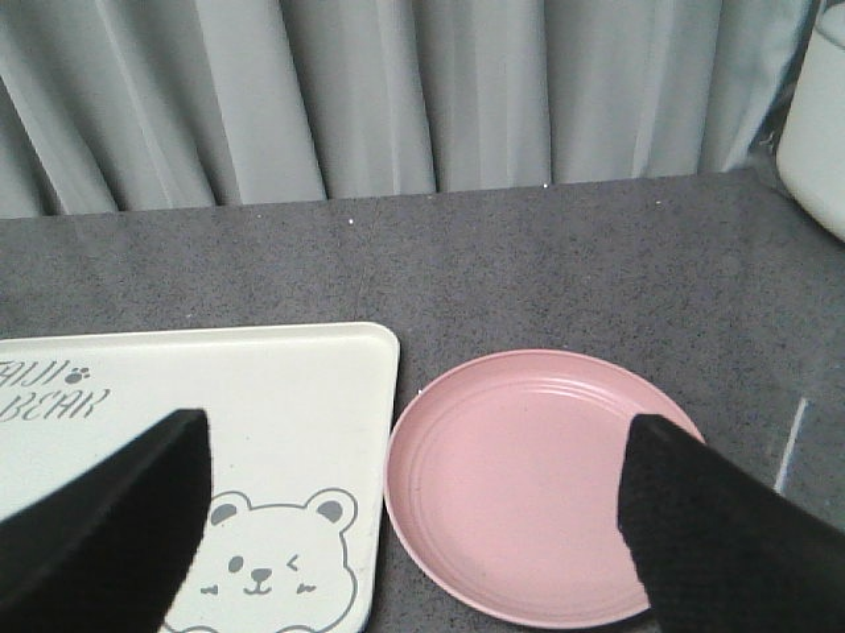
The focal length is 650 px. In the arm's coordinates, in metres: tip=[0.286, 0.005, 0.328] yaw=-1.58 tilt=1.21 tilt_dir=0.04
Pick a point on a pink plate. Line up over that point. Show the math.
Pink plate: pixel (503, 474)
Where the gripper would land: below the picture
Offset right in the picture ≈ 0.024 m
Offset up in the picture ≈ 0.170 m
Picture right, in the arm's axes = (cos(yaw), sin(yaw)) = (cos(-1.58), sin(-1.58)) = (-0.009, -1.000)
Picture up, in the arm's axes = (-sin(yaw), cos(yaw)) = (1.000, -0.009)
Move = offset right · picture right + offset up · picture up = 0.024 · (-0.009, -1.000) + 0.170 · (1.000, -0.009) = (0.170, -0.026) m
New position = tip + move = (0.286, 0.005) + (0.170, -0.026) = (0.456, -0.021) m
Length of the move = √(0.170² + (-0.026)²) = 0.172 m
Lined up to begin with (within 0.02 m)? 0.172 ≥ 0.02, so no
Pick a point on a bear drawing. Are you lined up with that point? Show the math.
Bear drawing: pixel (271, 572)
Where the gripper would land: below the picture
Offset right in the picture ≈ -0.119 m
Offset up in the picture ≈ 0.113 m
Picture right, in the arm's axes = (cos(yaw), sin(yaw)) = (cos(-1.58), sin(-1.58)) = (-0.009, -1.000)
Picture up, in the arm's axes = (-sin(yaw), cos(yaw)) = (1.000, -0.009)
Move = offset right · picture right + offset up · picture up = -0.119 · (-0.009, -1.000) + 0.113 · (1.000, -0.009) = (0.114, 0.118) m
New position = tip + move = (0.286, 0.005) + (0.114, 0.118) = (0.400, 0.123) m
Length of the move = √(0.114² + 0.118²) = 0.164 m
Lined up (within 0.02 m)? 0.164 ≥ 0.02, so no
